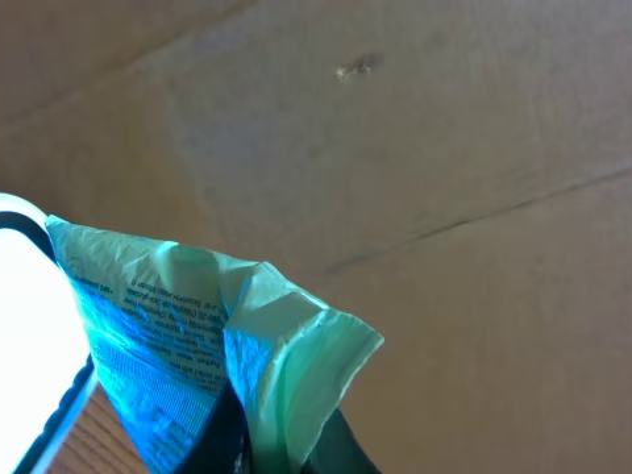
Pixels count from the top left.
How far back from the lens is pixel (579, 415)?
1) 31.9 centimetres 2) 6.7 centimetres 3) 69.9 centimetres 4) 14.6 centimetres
1) 31.9 centimetres

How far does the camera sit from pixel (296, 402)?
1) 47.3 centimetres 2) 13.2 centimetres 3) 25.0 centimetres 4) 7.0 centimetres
4) 7.0 centimetres

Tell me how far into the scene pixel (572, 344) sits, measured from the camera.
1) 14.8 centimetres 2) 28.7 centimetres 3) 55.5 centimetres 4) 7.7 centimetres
2) 28.7 centimetres

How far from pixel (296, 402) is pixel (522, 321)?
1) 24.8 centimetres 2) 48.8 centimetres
1) 24.8 centimetres

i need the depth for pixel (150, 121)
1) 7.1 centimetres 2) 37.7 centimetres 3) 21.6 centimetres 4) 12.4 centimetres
3) 21.6 centimetres

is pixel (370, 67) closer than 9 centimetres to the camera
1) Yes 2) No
2) No

